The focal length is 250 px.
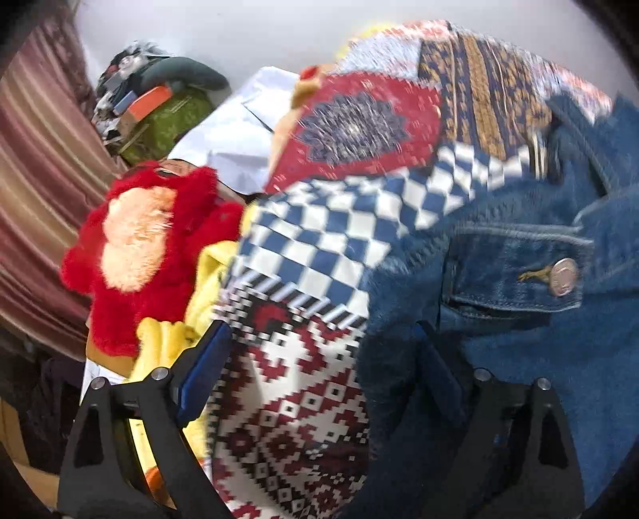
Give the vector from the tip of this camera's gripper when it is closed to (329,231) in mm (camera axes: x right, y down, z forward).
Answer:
(6, -50, 12)

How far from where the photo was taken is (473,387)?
59mm

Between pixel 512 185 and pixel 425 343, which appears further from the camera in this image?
pixel 512 185

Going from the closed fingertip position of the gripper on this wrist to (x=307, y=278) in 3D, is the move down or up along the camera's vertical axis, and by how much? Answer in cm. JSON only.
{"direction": "up", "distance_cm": 2.4}

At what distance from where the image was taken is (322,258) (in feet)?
0.443

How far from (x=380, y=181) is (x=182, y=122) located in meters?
1.239

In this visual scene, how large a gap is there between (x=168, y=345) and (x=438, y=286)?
7.67 inches

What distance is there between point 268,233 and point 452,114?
24.3cm

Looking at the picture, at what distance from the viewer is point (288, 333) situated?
12.5 centimetres

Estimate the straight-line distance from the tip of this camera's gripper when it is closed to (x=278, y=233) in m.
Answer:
0.055

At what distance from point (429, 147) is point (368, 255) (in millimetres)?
147

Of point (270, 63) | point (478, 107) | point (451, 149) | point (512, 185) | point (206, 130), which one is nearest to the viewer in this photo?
point (512, 185)

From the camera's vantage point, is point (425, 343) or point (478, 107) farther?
point (478, 107)

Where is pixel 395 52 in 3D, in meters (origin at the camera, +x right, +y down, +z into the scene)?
(0.115, -0.310, 0.260)

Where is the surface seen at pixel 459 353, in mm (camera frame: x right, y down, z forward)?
(51, 35, 75)

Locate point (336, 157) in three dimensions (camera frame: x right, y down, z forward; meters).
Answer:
(0.016, -0.097, 0.225)

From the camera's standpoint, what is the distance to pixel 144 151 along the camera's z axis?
925mm

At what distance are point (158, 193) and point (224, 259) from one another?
0.149 meters

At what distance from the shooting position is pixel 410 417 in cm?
8.3

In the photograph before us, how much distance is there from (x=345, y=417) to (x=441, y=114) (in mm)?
296

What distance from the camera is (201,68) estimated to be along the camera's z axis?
855 mm

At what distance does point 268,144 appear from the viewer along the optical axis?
0.436m

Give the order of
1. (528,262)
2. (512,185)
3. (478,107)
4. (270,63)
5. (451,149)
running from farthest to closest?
(270,63), (478,107), (451,149), (512,185), (528,262)

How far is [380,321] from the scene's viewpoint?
0.094 metres

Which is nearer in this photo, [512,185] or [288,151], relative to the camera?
[512,185]

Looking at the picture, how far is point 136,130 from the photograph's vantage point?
31.53 inches

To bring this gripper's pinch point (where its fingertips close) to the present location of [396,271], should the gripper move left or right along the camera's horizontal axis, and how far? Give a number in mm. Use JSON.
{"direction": "right", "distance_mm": 32}
